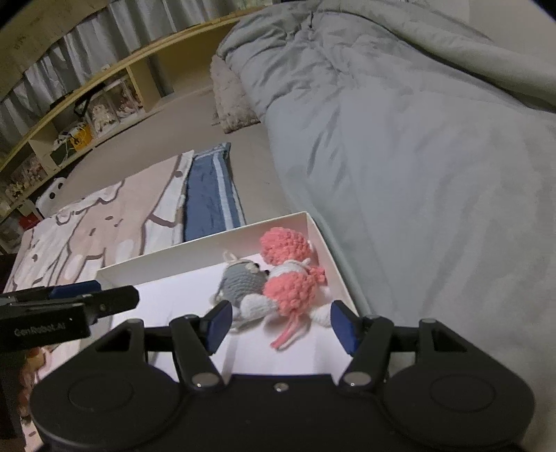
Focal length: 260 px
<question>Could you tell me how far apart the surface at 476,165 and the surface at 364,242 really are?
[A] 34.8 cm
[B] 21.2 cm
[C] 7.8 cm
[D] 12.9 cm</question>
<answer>D</answer>
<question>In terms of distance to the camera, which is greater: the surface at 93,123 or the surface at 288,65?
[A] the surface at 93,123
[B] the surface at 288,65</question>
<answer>A</answer>
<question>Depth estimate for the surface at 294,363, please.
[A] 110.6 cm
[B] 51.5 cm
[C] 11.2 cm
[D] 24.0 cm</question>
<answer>D</answer>
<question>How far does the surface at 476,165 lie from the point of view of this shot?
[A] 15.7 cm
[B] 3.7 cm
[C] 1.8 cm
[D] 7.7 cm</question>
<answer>A</answer>
